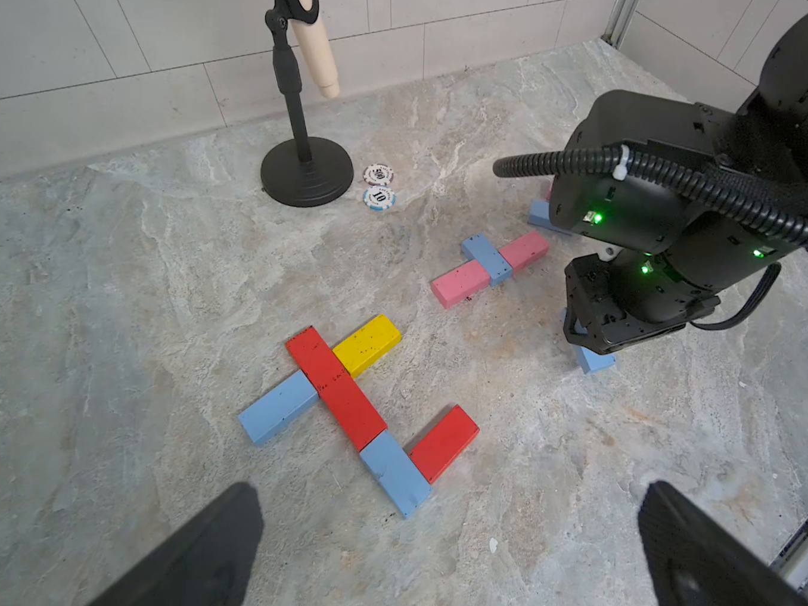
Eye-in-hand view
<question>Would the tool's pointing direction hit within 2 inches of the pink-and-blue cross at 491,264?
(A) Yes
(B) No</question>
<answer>B</answer>
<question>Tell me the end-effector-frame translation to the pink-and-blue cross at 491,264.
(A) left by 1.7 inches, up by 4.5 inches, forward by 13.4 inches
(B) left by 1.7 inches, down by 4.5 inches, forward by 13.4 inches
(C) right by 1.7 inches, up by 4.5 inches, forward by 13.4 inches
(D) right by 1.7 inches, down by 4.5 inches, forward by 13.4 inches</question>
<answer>D</answer>
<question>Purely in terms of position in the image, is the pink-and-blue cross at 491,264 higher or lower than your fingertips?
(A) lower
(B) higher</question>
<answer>B</answer>
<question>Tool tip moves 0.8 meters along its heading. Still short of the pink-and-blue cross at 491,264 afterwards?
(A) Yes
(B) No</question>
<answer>B</answer>
